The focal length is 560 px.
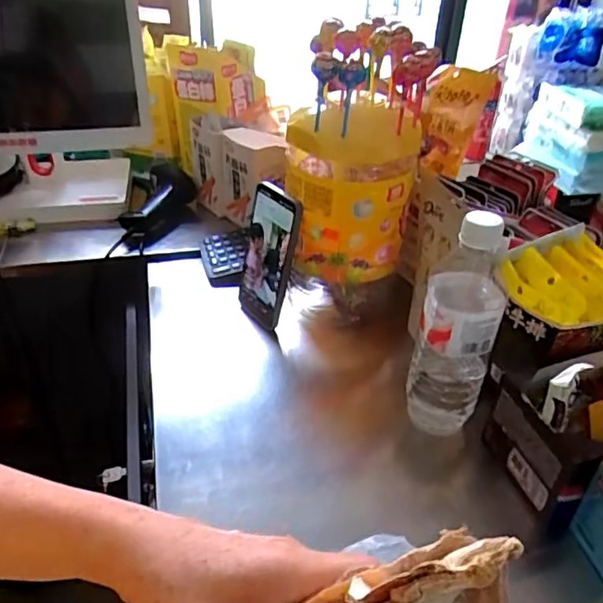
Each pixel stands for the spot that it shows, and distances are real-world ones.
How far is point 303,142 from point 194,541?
1.316 ft

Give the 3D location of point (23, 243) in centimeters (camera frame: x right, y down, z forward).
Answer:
(-41.4, -8.6, 82.5)

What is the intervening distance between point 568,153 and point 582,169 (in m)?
0.078

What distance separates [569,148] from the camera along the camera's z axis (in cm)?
209.7

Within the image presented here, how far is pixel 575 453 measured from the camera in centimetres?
42.6

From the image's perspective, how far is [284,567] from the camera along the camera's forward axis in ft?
0.803

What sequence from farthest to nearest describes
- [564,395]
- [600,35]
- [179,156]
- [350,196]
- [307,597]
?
[600,35], [179,156], [350,196], [564,395], [307,597]

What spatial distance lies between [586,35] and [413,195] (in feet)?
6.379

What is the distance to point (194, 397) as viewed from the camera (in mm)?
1015

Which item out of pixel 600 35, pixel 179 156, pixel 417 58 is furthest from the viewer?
pixel 600 35

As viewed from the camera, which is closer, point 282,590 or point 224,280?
point 282,590

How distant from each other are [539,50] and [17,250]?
2157mm

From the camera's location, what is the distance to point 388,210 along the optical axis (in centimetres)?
58.2

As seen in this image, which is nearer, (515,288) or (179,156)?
(515,288)

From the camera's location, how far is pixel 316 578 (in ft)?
0.804

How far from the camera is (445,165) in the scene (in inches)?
30.74

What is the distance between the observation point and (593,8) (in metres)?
2.072

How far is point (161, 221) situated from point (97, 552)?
0.629 m

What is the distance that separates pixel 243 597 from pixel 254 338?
71.5 cm

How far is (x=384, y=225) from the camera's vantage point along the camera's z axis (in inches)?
23.25

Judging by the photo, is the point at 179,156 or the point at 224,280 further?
the point at 179,156

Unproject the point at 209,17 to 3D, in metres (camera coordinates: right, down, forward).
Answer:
(-0.307, -0.943, 1.856)

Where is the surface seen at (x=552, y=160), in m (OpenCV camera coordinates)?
(0.957, -0.541, 2.137)
